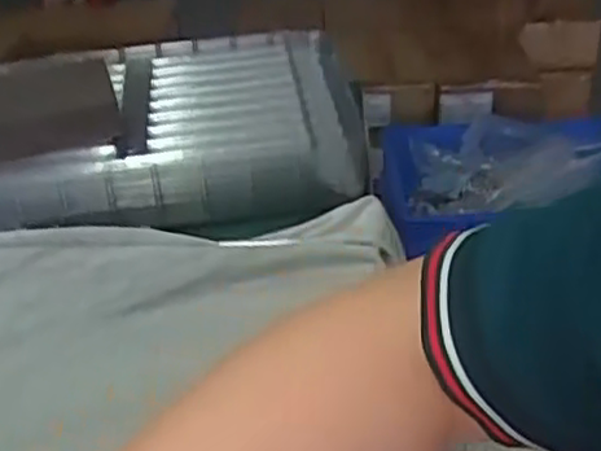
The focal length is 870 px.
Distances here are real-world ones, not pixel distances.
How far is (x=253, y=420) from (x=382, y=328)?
2.18 inches

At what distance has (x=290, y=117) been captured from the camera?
543 mm

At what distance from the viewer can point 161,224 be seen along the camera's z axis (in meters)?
0.518

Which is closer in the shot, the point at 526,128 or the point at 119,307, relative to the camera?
the point at 119,307

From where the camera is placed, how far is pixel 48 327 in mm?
458

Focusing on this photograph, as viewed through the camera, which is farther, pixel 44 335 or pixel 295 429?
pixel 44 335

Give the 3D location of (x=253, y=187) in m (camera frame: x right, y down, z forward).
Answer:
(-0.028, -0.023, 0.520)

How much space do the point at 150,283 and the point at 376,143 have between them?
49.52 inches

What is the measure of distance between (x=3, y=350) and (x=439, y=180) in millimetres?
1036

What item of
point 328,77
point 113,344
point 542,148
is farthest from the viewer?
point 542,148

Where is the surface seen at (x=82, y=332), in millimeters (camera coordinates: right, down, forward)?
(-115, 56, 453)

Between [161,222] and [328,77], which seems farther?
[328,77]

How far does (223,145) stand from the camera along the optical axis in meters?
0.510

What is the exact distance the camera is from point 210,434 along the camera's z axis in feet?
0.958

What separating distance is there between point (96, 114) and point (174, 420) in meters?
0.287

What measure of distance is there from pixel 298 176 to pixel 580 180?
0.896m

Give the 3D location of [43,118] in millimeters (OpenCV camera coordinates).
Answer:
(-159, -66, 528)

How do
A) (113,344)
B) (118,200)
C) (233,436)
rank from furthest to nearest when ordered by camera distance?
1. (118,200)
2. (113,344)
3. (233,436)

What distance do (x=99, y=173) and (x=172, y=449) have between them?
259mm

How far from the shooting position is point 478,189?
139.3 cm

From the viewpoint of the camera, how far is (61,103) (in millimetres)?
531

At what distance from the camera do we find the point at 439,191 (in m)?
1.398

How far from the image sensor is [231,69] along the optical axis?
60.1 cm
